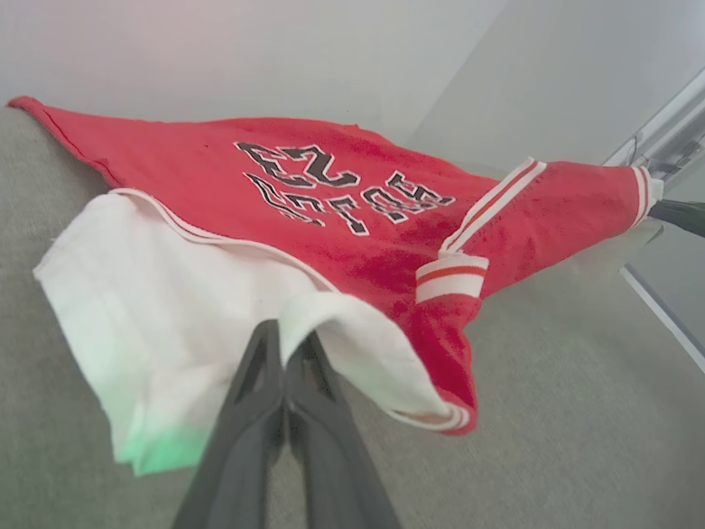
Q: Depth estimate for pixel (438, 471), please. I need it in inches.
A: 9.8 in
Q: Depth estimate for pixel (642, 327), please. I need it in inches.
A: 20.4 in
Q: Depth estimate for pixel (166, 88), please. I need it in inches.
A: 17.1 in
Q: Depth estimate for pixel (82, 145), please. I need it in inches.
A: 10.6 in
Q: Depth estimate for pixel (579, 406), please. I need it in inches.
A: 14.2 in
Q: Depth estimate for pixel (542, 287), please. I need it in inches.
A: 18.3 in
